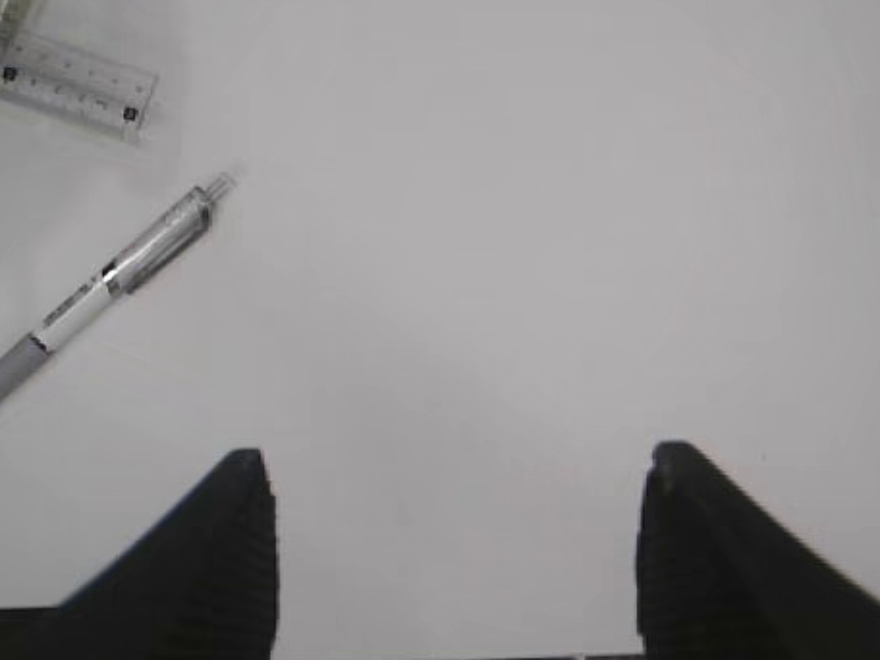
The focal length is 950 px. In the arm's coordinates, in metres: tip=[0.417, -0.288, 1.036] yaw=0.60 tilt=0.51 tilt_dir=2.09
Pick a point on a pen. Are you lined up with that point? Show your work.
Pen: at (186, 219)
Where the gripper would land: (414, 391)
Error right in the image ≈ -0.090 m
Error up in the image ≈ 0.069 m
Image right, in the arm's axes = (cos(yaw), sin(yaw)) = (cos(0.60), sin(0.60)) = (0.825, 0.565)
Image up, in the arm's axes = (-sin(yaw), cos(yaw)) = (-0.565, 0.825)
Move = error right × image right + error up × image up = -0.090 × (0.825, 0.565) + 0.069 × (-0.565, 0.825) = (-0.113, 0.006) m
Target = tip + move = (0.417, -0.288) + (-0.113, 0.006) = (0.304, -0.282) m
Distance to move = √((-0.113)² + 0.006²) = 0.113 m
Lined up (within 0.02 m)? 0.113 ≥ 0.02, so no
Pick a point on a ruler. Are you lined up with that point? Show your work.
Ruler: at (41, 74)
Where the gripper would land: (414, 391)
Error right in the image ≈ -0.152 m
Error up in the image ≈ 0.131 m
Image right, in the arm's axes = (cos(yaw), sin(yaw)) = (cos(0.60), sin(0.60)) = (0.825, 0.565)
Image up, in the arm's axes = (-sin(yaw), cos(yaw)) = (-0.565, 0.825)
Move = error right × image right + error up × image up = -0.152 × (0.825, 0.565) + 0.131 × (-0.565, 0.825) = (-0.199, 0.022) m
Target = tip + move = (0.417, -0.288) + (-0.199, 0.022) = (0.218, -0.266) m
Distance to move = √((-0.199)² + 0.022²) = 0.200 m
Lined up (within 0.02 m)? 0.200 ≥ 0.02, so no
